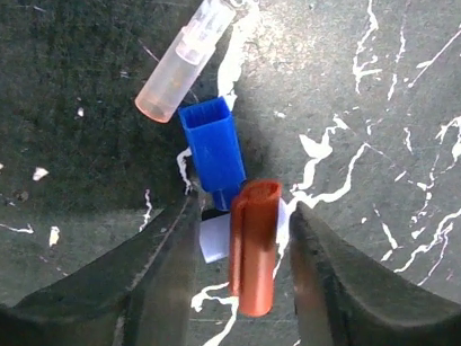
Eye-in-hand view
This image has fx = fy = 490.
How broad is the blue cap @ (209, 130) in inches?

0.5 in

